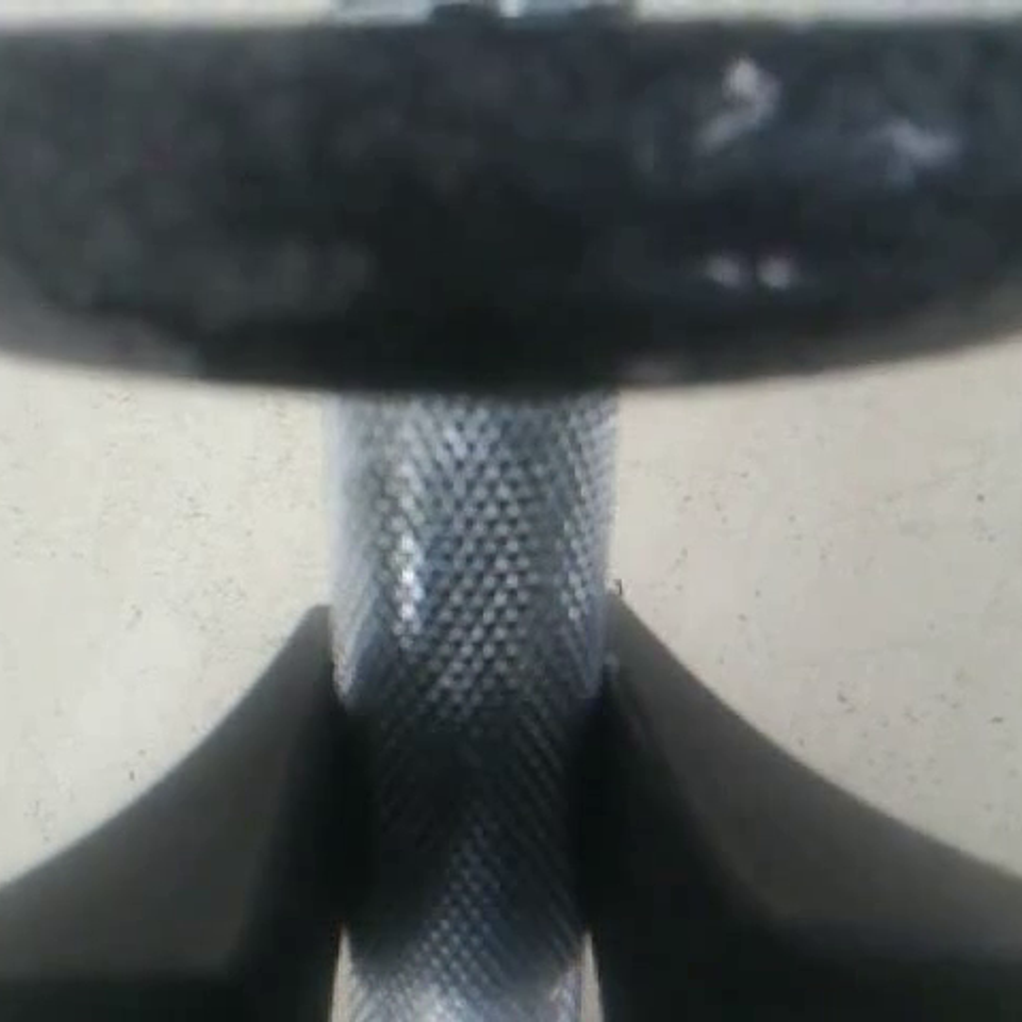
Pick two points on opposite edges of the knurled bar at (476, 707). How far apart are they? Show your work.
Physical span ≈ 2.3 cm
Edges: (342, 706), (591, 709)
Span in pixels = √((591 − 342)² + (709 − 706)²) = 249 px
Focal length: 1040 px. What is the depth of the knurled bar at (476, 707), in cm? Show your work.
Depth = focal length × physical span / span in pixels = 1040 × 2.3 / 249 = 9.6 cm
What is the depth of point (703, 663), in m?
0.200
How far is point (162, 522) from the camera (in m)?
0.264
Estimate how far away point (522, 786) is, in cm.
9.6
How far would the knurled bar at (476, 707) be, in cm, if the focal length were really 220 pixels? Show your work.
Depth = focal length × physical span / span in pixels = 220 × 2.3 / 249 = 2.0 cm
